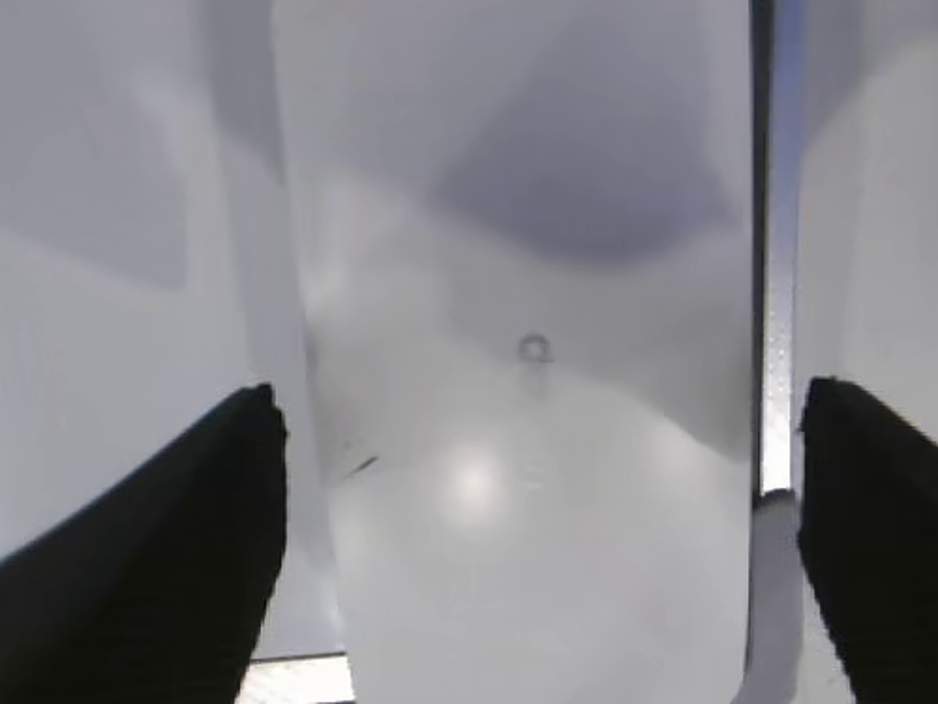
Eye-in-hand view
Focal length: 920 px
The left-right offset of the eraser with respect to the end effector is 0.3 centimeters left.
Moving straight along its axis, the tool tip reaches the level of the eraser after 1.4 centimeters.
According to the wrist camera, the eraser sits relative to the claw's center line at 1.9 centimeters up.
